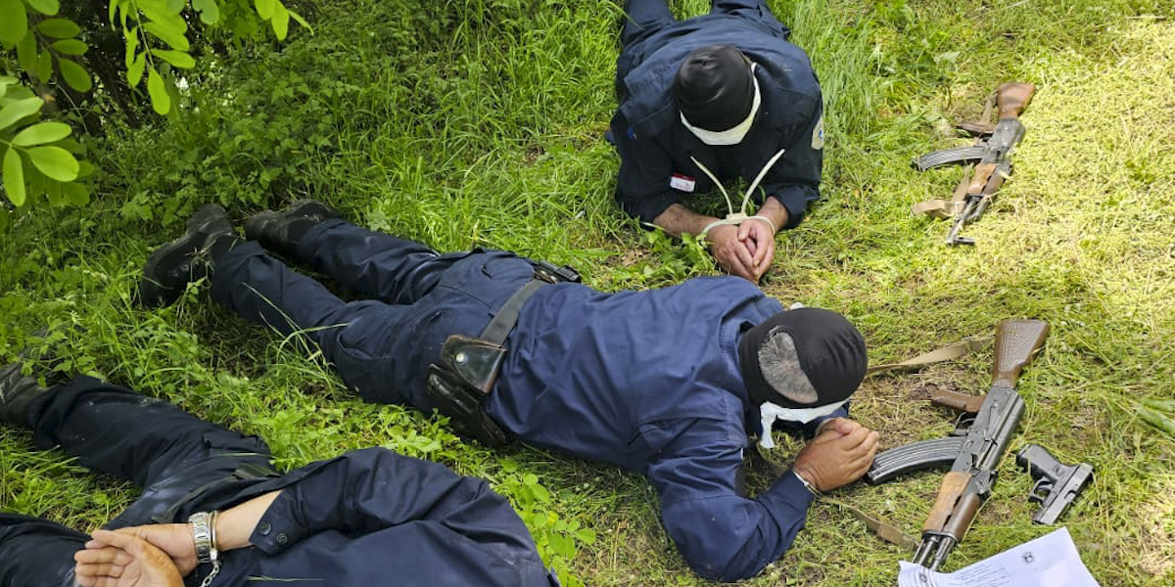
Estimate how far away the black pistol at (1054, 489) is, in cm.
305.3
